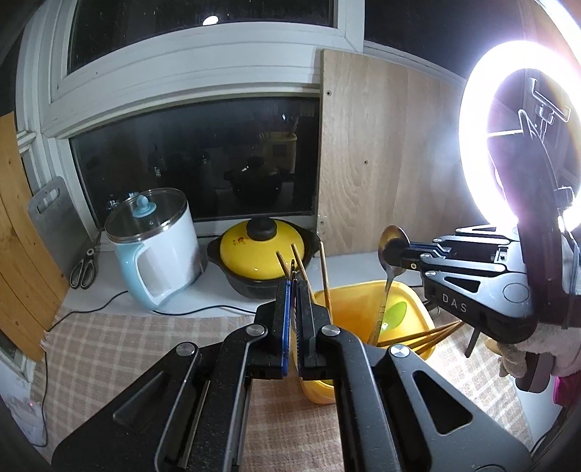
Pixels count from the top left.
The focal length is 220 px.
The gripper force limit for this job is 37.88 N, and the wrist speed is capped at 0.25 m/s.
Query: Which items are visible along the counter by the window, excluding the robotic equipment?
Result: Kettle, lidded pot, scissors, utensil container, boards
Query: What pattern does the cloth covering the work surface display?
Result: A checked pattern
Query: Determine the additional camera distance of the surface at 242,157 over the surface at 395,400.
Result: Estimated 0.411m.
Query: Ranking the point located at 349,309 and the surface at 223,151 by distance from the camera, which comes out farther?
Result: The surface at 223,151 is further away.
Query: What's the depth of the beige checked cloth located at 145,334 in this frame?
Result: Close to 0.294m.
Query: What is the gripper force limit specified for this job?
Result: The gripper force limit is 37.88 N.
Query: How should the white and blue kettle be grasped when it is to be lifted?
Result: By its side handle, keeping it upright
